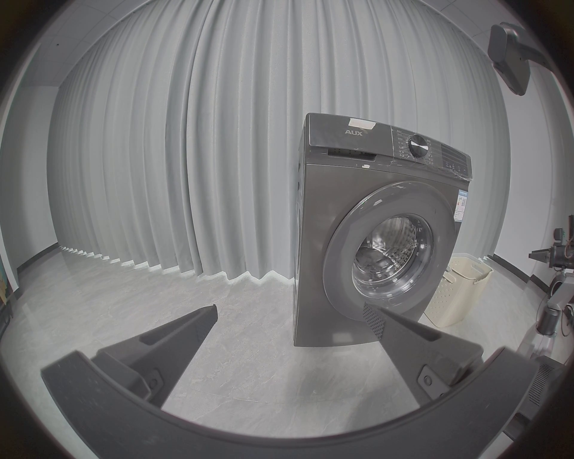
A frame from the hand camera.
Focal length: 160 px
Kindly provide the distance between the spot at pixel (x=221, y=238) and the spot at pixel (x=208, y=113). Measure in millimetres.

761 mm

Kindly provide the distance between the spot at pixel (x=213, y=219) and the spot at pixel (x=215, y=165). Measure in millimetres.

336 mm

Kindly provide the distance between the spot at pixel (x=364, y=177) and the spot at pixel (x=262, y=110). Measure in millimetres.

731 mm

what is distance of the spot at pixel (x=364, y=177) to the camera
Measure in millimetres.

340 mm

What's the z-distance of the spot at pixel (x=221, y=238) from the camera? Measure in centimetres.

93.7 cm

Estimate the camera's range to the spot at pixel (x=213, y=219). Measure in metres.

0.944 m

